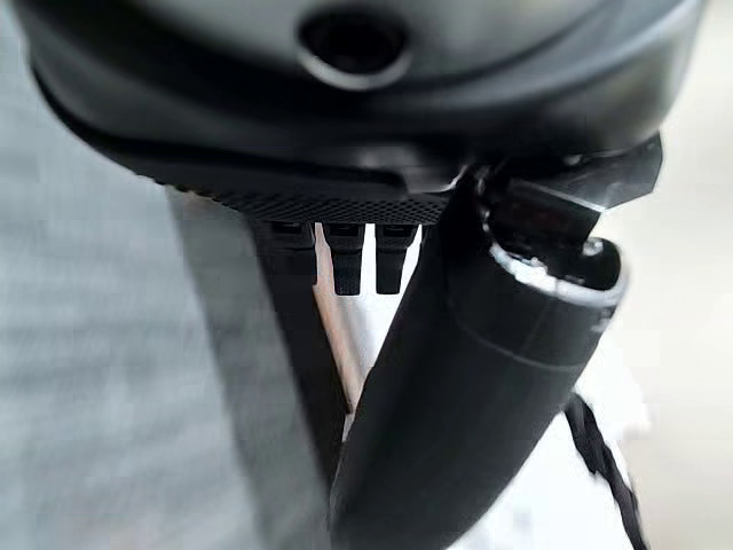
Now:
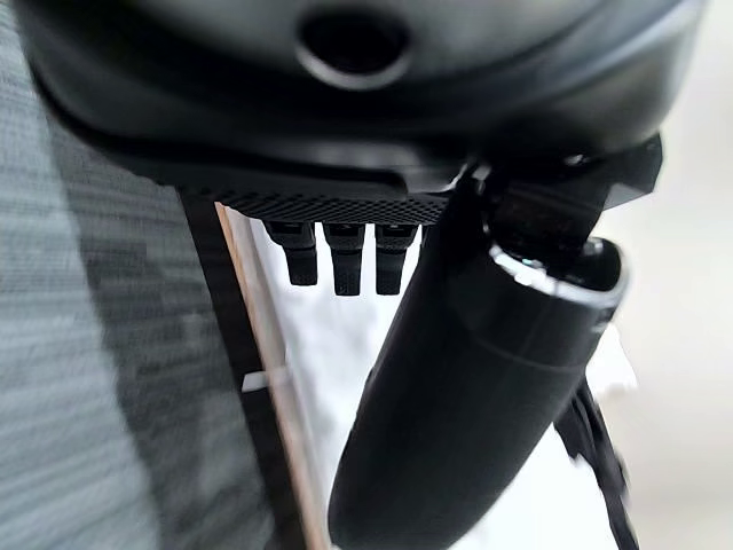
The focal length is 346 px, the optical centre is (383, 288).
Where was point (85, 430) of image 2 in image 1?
[222, 447]
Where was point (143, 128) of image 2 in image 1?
on the gripper
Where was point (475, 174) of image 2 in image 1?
on the gripper
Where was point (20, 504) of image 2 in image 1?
[186, 506]
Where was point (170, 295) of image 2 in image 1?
[265, 339]
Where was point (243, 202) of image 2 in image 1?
on the gripper
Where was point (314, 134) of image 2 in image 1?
on the gripper
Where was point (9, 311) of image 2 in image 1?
[172, 358]
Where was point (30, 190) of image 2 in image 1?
[176, 267]
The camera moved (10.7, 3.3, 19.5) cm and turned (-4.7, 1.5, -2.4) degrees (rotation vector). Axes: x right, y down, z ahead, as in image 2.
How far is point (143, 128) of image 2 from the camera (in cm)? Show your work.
Match in image 1: it moves with the camera, so can't triangulate
Depth ≈ 5.4 cm
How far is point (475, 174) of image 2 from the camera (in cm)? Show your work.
Match in image 1: it moves with the camera, so can't triangulate
Depth ≈ 6.2 cm
